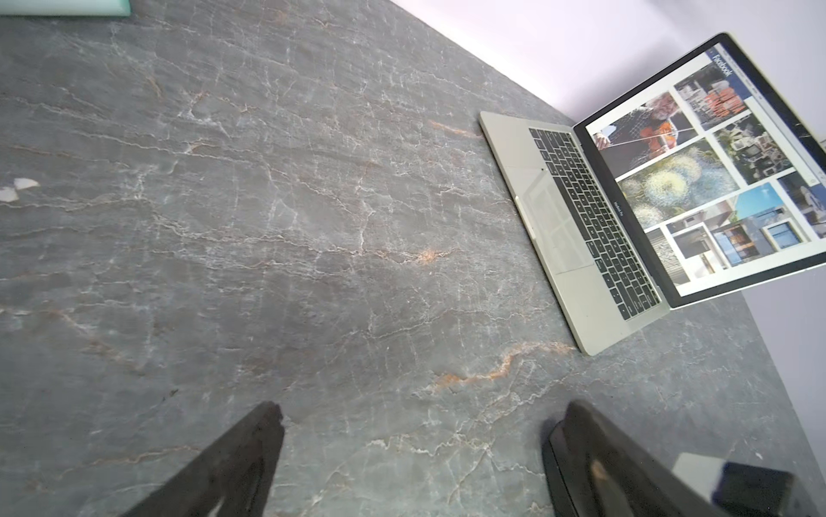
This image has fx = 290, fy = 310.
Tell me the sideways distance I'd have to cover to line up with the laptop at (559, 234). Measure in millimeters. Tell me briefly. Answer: Probably 179mm to the right.
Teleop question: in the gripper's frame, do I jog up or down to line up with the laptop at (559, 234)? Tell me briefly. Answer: Move down.
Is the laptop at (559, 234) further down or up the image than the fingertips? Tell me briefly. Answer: The laptop at (559, 234) is further up in the image.
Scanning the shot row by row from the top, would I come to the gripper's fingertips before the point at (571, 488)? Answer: Yes.
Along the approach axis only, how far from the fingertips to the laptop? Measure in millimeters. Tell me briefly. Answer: The laptop is 272mm ahead.
